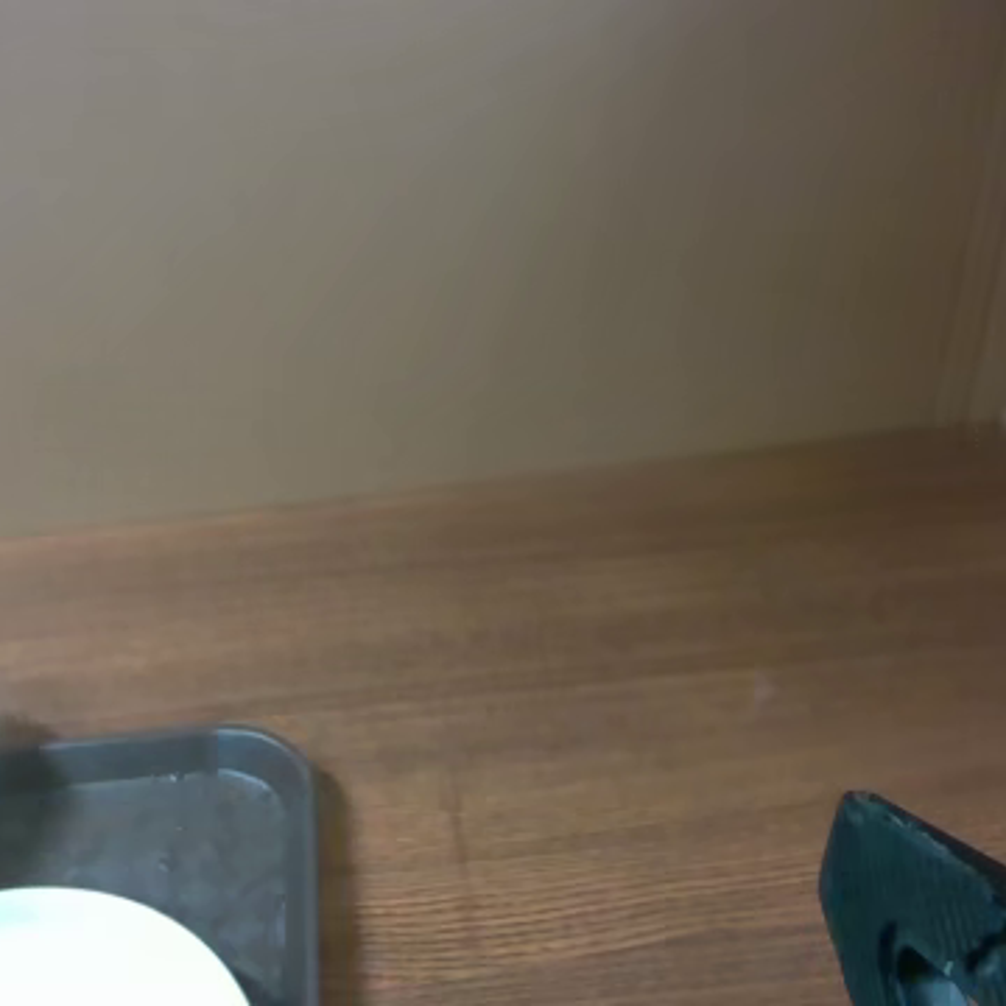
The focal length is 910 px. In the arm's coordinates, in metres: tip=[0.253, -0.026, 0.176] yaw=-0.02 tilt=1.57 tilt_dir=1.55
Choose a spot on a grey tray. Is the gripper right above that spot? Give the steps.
Grey tray: pixel (202, 822)
Where the gripper would land: below the image
Error right in the image ≈ -0.089 m
Error up in the image ≈ 0.200 m
Image right, in the arm's axes = (cos(yaw), sin(yaw)) = (cos(-0.02), sin(-0.02)) = (1.000, -0.020)
Image up, in the arm's axes = (-sin(yaw), cos(yaw)) = (0.020, 1.000)
Move = error right × image right + error up × image up = -0.089 × (1.000, -0.020) + 0.200 × (0.020, 1.000) = (-0.085, 0.202) m
New position = tip + move = (0.253, -0.026) + (-0.085, 0.202) = (0.168, 0.176) m
Distance to move = √((-0.085)² + 0.202²) = 0.219 m
Lined up (within 0.02 m)? 0.219 ≥ 0.02, so no
